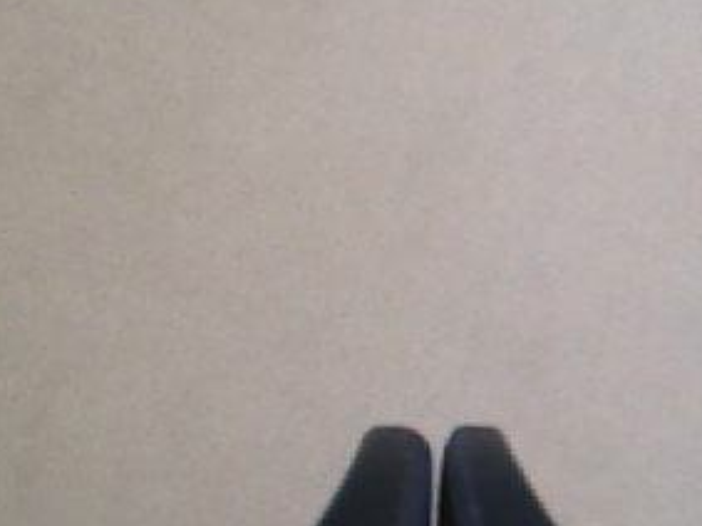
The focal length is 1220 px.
A string stretched from point (301, 33) to point (102, 202) would measure 0.075m.
A string stretched from point (586, 289) to point (656, 13) would measure 0.092m.
The distance from the camera to point (656, 13) comes out to 0.355m.
In camera coordinates, point (301, 33) has a depth of 0.351m.
The distance from the camera to point (35, 328) is 0.314m.
The camera sees point (586, 289) at a depth of 0.320m.
Point (678, 45) appears at a camera distance of 0.351m.
